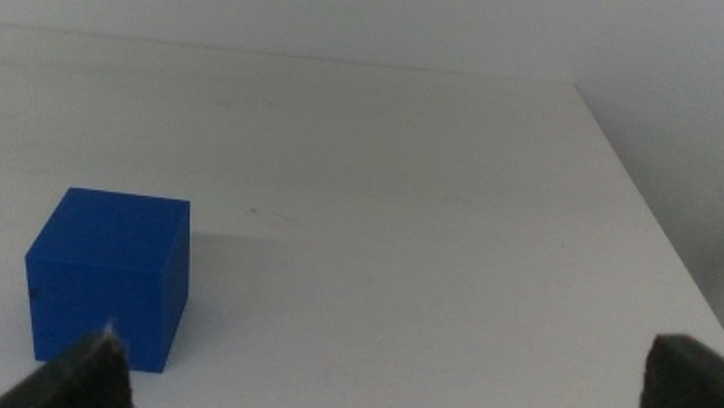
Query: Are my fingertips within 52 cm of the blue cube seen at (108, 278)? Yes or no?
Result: Yes.
